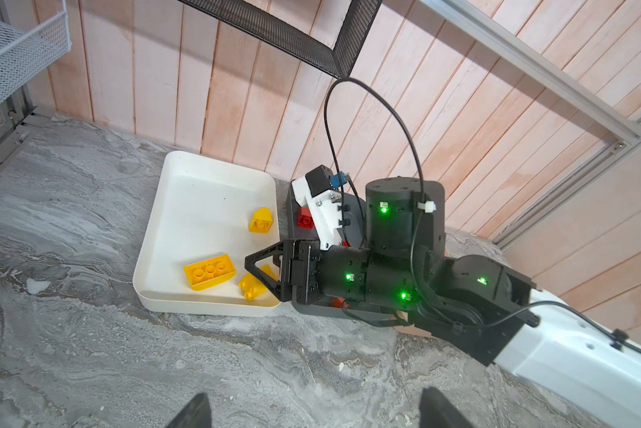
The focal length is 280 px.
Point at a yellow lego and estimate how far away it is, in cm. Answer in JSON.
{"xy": [207, 273], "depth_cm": 39.1}
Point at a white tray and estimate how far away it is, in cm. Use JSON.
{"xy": [210, 194], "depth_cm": 50.4}
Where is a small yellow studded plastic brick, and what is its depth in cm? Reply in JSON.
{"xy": [252, 292], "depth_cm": 40.8}
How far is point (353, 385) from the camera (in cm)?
40.5
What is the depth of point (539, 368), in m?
0.23
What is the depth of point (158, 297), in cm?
36.5
